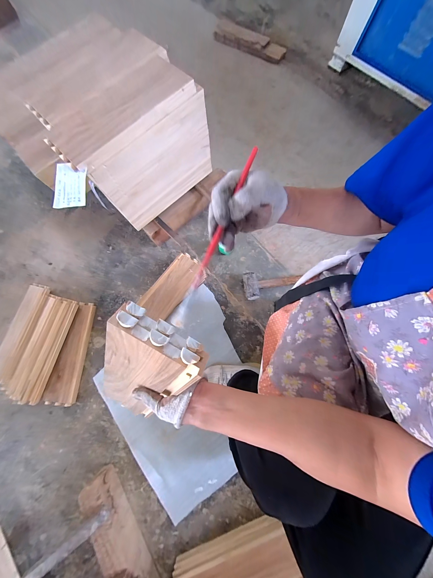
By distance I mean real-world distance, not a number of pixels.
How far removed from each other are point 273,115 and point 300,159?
0.307 meters

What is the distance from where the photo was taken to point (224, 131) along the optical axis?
3.315ft

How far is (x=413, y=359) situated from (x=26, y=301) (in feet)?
3.883

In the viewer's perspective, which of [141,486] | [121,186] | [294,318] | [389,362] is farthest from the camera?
[141,486]

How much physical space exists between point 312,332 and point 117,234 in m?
0.893

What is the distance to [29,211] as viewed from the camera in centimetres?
93.0

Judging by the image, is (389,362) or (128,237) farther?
(128,237)

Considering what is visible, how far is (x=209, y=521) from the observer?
62.7 centimetres

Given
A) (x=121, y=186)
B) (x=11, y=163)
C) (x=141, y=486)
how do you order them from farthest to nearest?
(x=11, y=163) > (x=141, y=486) > (x=121, y=186)

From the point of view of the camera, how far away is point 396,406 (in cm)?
22.8

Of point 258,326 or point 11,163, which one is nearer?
point 258,326

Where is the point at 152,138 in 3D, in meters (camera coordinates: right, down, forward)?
(-0.180, -0.420, 0.540)

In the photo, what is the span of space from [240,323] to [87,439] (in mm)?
697

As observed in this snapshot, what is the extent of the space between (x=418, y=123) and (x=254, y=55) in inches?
62.46

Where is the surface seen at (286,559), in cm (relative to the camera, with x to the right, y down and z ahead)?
(19.0, 73.6, 52.8)

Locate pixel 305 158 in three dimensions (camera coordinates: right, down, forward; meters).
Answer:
(0.447, -0.653, 0.967)

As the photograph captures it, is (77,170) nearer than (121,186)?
Yes

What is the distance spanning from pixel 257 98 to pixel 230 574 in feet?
6.158

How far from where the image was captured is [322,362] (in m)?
0.321

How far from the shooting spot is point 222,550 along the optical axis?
56.5 cm

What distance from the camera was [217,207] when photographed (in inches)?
8.73

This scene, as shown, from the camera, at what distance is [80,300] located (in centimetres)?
82.0

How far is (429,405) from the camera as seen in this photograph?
0.168 meters
